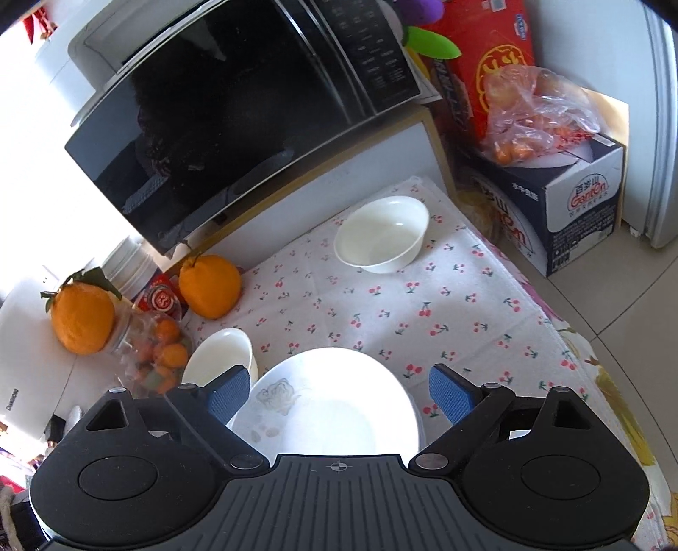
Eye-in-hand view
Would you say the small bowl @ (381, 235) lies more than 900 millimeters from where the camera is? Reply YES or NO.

NO

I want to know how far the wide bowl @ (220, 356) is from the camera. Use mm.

The camera sees the wide bowl @ (220, 356) at a depth of 372 millimeters.

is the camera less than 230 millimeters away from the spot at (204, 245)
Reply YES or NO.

NO

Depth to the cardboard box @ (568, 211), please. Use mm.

The distance from the camera to the cardboard box @ (568, 211) is 459 millimeters.

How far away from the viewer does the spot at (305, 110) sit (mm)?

Looking through the camera, the spot at (305, 110) is about 352 millimeters away.

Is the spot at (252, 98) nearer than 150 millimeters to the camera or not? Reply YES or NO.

NO

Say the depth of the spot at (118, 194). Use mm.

The spot at (118, 194) is at a depth of 343 millimeters.

